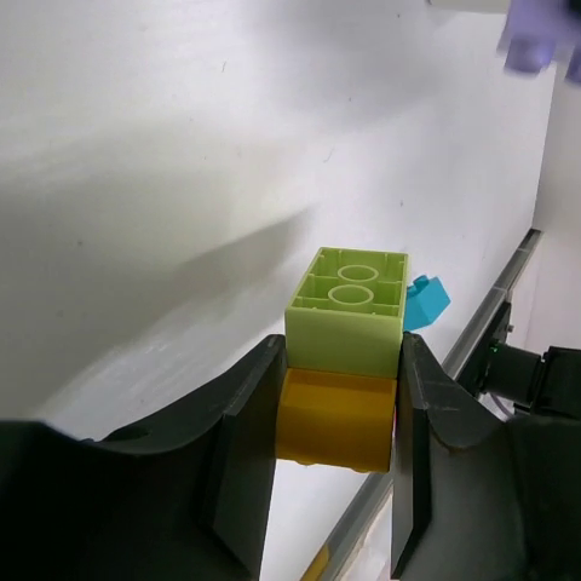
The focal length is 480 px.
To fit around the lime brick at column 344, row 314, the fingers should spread 32 millimeters.
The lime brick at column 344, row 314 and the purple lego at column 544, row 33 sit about 79 millimeters from each other.
